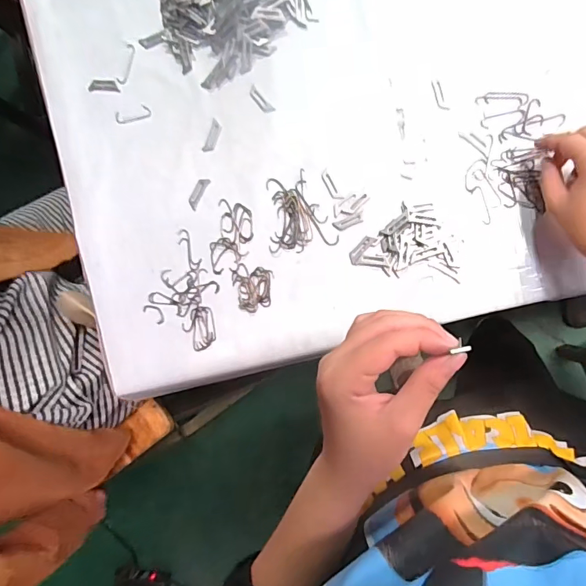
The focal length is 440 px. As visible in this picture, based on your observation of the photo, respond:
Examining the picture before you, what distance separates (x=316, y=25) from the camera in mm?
473

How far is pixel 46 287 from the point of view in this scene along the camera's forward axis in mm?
578

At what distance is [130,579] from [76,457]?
96.5 centimetres

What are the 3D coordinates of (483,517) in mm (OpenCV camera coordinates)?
(105, 124, 228)

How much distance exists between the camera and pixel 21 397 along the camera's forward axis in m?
0.488

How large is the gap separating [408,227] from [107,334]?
349 millimetres

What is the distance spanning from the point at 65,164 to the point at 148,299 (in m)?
0.179

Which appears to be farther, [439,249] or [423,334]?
[439,249]

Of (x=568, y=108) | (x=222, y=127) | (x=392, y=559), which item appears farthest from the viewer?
(x=222, y=127)

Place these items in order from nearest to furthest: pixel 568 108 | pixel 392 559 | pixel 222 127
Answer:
1. pixel 392 559
2. pixel 568 108
3. pixel 222 127

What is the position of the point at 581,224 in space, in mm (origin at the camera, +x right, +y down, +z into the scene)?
(236, -56, 345)

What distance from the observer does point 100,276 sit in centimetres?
51.2

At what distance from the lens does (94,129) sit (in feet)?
1.707

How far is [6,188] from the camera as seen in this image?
1420 millimetres

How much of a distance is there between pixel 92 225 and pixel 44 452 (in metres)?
0.251

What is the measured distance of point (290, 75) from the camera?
1.568ft

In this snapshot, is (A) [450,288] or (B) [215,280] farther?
(B) [215,280]

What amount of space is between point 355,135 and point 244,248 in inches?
6.40

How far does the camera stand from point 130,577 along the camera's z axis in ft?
4.251

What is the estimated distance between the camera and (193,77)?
19.73 inches

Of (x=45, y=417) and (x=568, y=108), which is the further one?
(x=45, y=417)

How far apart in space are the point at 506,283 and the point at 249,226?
26.9 cm

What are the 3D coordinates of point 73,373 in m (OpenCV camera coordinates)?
(-0.255, 0.096, 0.541)
